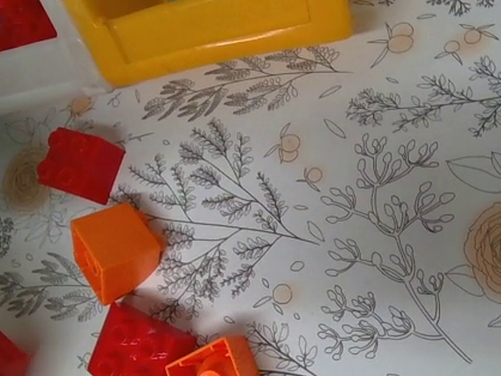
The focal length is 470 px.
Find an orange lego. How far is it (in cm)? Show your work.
Location: (116, 250)
Edges: (95, 212), (138, 284)
Size in pixels = √((138 - 95)² + (284 - 212)²) = 84 px
True size ≈ 3.9 cm
Depth = focal length · true size / size in pixels = 470 · 3.9 / 84 = 21.8 cm
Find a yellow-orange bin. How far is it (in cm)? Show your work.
Location: (140, 35)
Edges: (73, 20), (350, 20)
Size in pixels = 350 - 73 = 277 px
True size ≈ 12.1 cm
Depth = focal length · true size / size in pixels = 470 · 12.1 / 277 = 20.5 cm
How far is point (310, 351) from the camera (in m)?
0.20
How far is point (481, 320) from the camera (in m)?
0.18
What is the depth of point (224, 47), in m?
0.20
